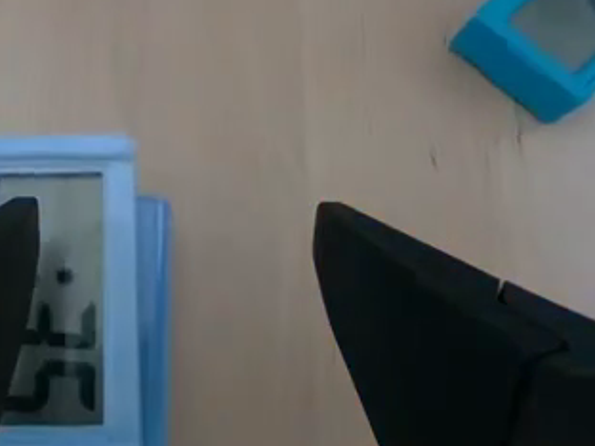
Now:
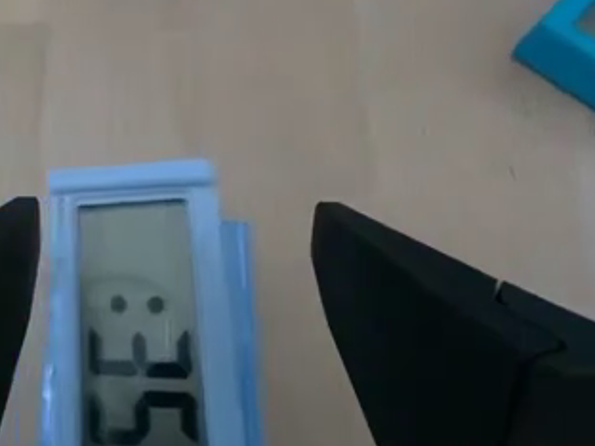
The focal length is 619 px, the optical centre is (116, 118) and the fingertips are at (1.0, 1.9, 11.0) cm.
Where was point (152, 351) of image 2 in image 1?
[56, 321]
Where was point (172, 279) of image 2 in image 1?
[83, 251]
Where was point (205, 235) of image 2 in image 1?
[118, 209]
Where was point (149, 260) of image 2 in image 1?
[62, 231]
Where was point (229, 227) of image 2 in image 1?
[147, 204]
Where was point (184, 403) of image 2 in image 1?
[84, 373]
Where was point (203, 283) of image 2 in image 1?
[112, 256]
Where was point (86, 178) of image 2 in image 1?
[7, 147]
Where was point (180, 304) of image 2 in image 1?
[88, 276]
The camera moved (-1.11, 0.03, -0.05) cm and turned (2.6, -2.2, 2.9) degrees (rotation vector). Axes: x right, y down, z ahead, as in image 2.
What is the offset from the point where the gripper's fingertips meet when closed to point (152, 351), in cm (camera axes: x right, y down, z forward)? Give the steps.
Same point in image 1: (56, 321)
Lens distortion: small
Without the rotation = (56, 321) rotated by (-2.6, 2.2, -2.9) degrees = (90, 354)
Parallax in x = 90 − 152 = -62 px
Pixels from centre = 90 − 116 = -26 px
Depth = (focal length × move right − pixels from centre × move ahead) / parallax = (619 × (-1.11) − (-26) × (-0.05)) / (-62) = (-687.09 − 1.3) / (-62) = -688.39 / (-62) = 11.1 cm
Right of the camera = (x − centre x) × depth / focal length = (152 − 116) × 11.1 / 619 = 0.6 cm
Down from the camera = (y − centre y) × depth / focal length = (351 − 118) × 11.1 / 619 = 4.2 cm
Offset = (right, down, depth) − fingertips = (0.6, 4.2, 11.1) − (1.0, 1.9, 11.0) = (-0.4, 2.3, 0.1) cm
Between the fingers? no
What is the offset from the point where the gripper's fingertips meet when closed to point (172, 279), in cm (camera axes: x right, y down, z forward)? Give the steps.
Same point in image 1: (83, 251)
Lens distortion: small
Without the rotation = (83, 251) rotated by (-2.6, 2.2, -2.9) degrees = (114, 281)
Parallax in x = 114 − 172 = -58 px
Pixels from centre = 114 − 116 = -2 px
Depth = (focal length × move right − pixels from centre × move ahead) / parallax = (619 × (-1.11) − (-2) × (-0.05)) / (-58) = (-687.09 − 0.1) / (-58) = -687.19 / (-58) = 11.8 cm
Right of the camera = (x − centre x) × depth / focal length = (172 − 116) × 11.8 / 619 = 1.1 cm
Down from the camera = (y − centre y) × depth / focal length = (279 − 118) × 11.8 / 619 = 3.1 cm
Offset = (right, down, depth) − fingertips = (1.1, 3.1, 11.8) − (1.0, 1.9, 11.0) = (0.1, 1.2, 0.8) cm
Between the fingers? maybe
